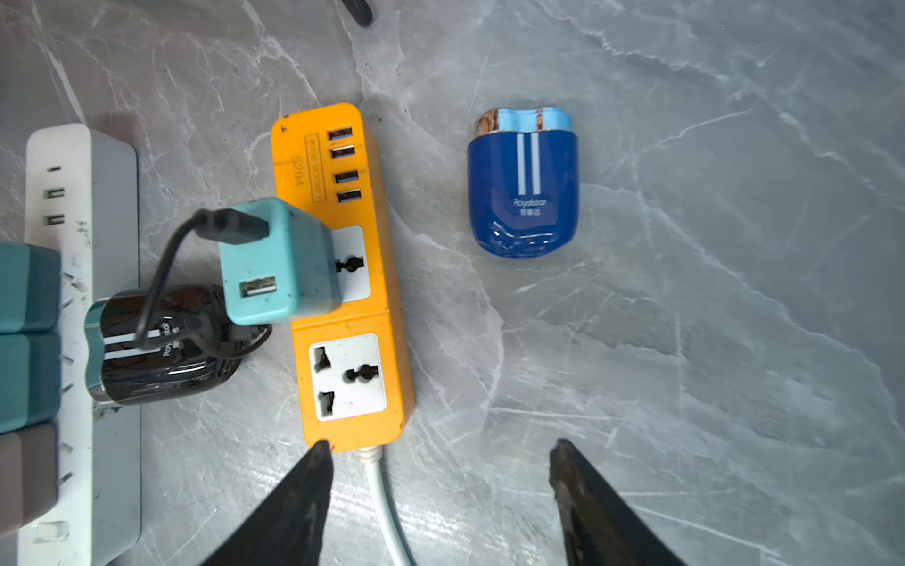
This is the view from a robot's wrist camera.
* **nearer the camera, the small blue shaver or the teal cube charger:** the teal cube charger
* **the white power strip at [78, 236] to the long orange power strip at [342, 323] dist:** 6.1 inches
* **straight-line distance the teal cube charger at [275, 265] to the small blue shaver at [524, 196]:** 4.4 inches
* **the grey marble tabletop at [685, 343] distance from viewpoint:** 6.8 inches
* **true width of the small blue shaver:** 2.1 inches
